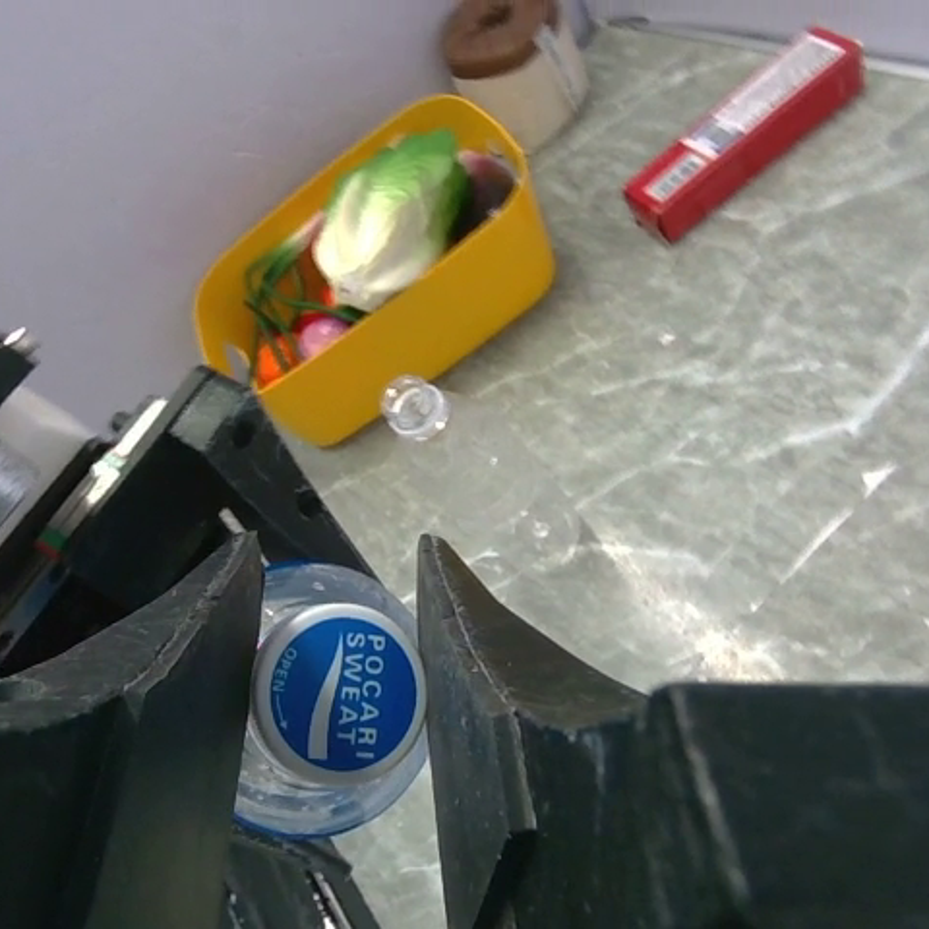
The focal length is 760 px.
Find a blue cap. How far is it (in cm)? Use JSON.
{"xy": [339, 691], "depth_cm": 12.9}
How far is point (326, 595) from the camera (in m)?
0.172
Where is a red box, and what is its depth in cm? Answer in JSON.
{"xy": [817, 76], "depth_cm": 56.5}
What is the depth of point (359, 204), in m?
0.573
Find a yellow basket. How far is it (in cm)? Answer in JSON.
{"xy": [494, 275], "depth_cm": 60.0}
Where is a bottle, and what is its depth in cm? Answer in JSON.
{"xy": [335, 746], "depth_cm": 12.8}
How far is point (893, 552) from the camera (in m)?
0.432
